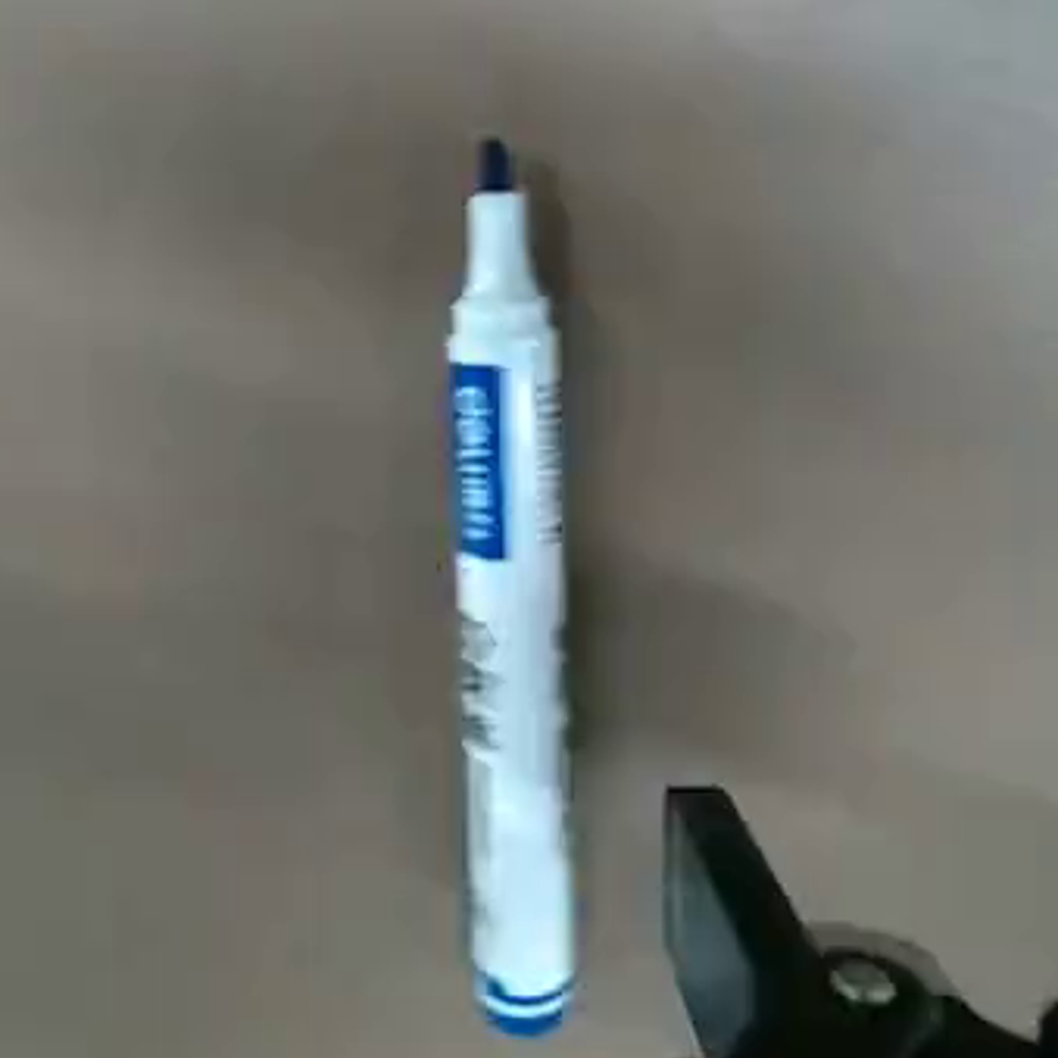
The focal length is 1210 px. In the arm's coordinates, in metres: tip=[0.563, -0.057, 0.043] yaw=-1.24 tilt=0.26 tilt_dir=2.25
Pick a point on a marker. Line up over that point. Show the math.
Marker: pixel (507, 594)
Spot straight below the gripper: (397, 671)
Gap right in the picture ≈ 0.019 m
Gap up in the picture ≈ 0.019 m
Picture right, in the arm's axes = (cos(yaw), sin(yaw)) = (cos(-1.24), sin(-1.24)) = (0.325, -0.946)
Picture up, in the arm's axes = (-sin(yaw), cos(yaw)) = (0.946, 0.325)
Move = gap right · picture right + gap up · picture up = 0.019 · (0.325, -0.946) + 0.019 · (0.946, 0.325) = (0.024, -0.012) m
New position = tip + move = (0.563, -0.057) + (0.024, -0.012) = (0.587, -0.069) m
Length of the move = √(0.024² + (-0.012)²) = 0.027 m
Lined up before moving (within 0.02 m)? 0.027 ≥ 0.02, so no
